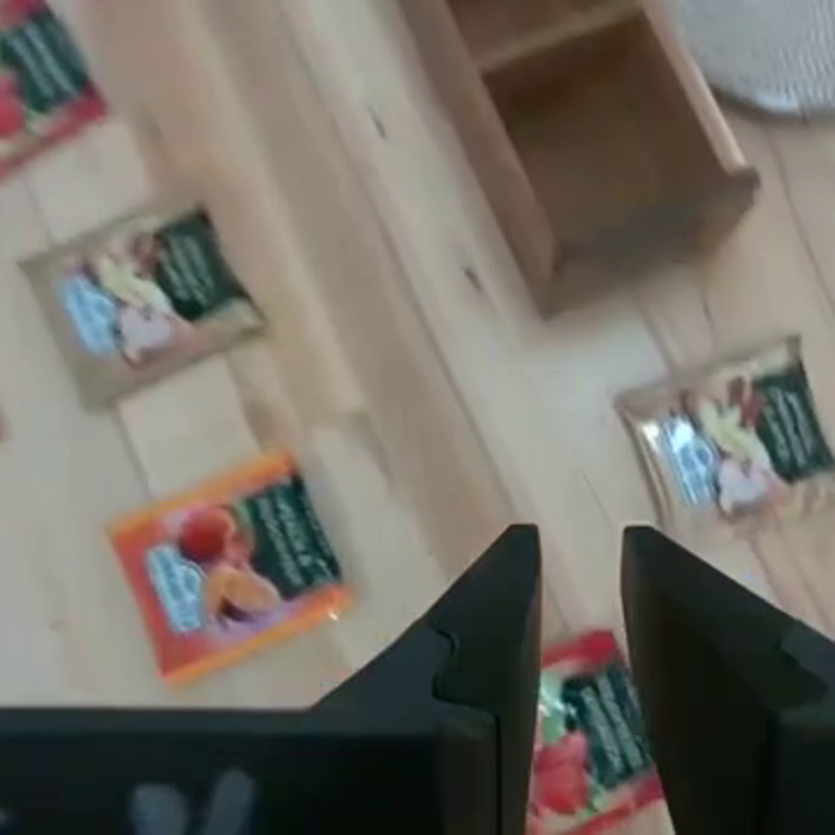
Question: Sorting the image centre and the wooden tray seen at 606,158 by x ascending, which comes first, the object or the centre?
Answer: The centre

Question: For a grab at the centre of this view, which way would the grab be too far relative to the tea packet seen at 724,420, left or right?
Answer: Left

